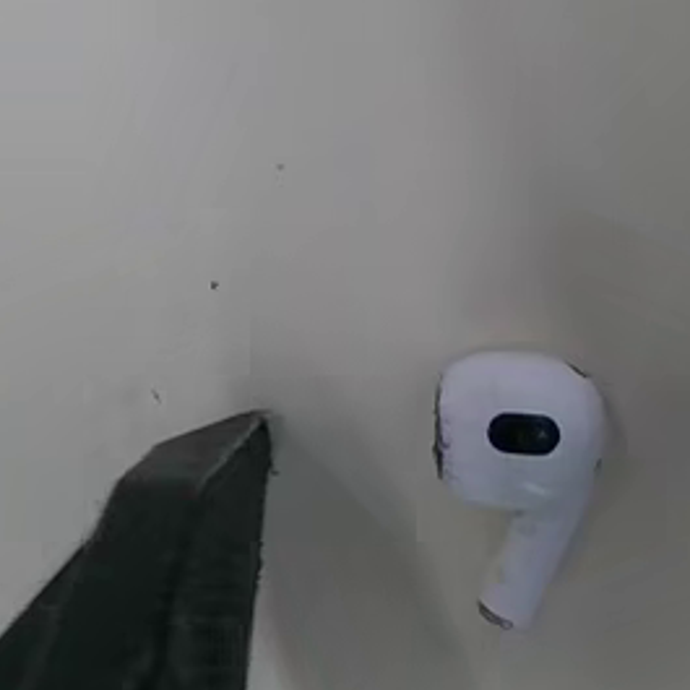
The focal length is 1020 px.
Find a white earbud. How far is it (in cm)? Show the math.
Pixel: (516, 412)
Endpoints: (454, 489), (589, 489)
Size in pixels = 589 - 454 = 135 px
True size ≈ 1.3 cm
Distance = focal length * true size / size in pixels = 1020 * 1.3 / 135 = 9.8 cm
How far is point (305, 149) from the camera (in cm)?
9.5
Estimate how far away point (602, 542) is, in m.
0.105
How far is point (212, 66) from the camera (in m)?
0.093
